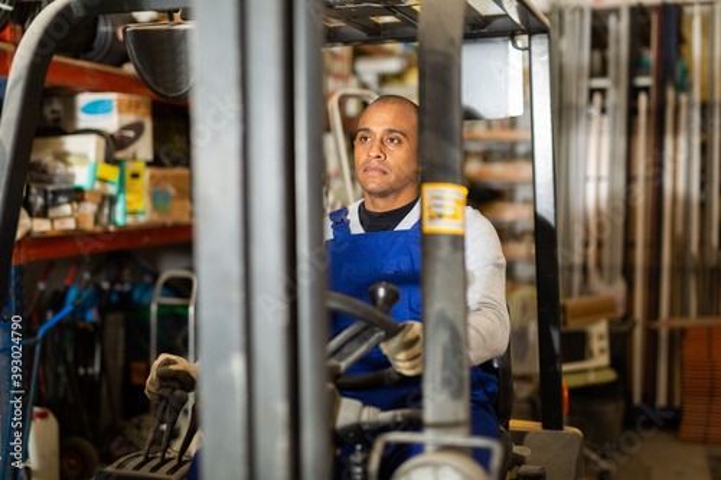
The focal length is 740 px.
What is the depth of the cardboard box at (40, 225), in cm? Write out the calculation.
Edges: (31, 226), (52, 226)
True size ≈ 8.9 cm
Size in the image = 52 - 31 = 21 px
Depth = focal length × true size / size in the image = 740 × 8.9 / 21 = 313.6 cm
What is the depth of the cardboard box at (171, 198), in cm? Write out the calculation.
Edges: (168, 167), (168, 222)
True size ≈ 30.8 cm
Size in the image = 222 - 167 = 55 px
Depth = focal length × true size / size in the image = 740 × 30.8 / 55 = 414.4 cm
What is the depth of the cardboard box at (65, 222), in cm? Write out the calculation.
Edges: (52, 225), (75, 222)
True size ≈ 10.6 cm
Size in the image = √((75 - 52)² + (225 - 222)²) = 23 px
Depth = focal length × true size / size in the image = 740 × 10.6 / 23 = 341.0 cm
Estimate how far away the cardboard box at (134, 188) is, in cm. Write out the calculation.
Edges: (132, 160), (132, 224)
True size ≈ 32.7 cm
Size in the image = 224 - 160 = 64 px
Depth = focal length × true size / size in the image = 740 × 32.7 / 64 = 378.1 cm
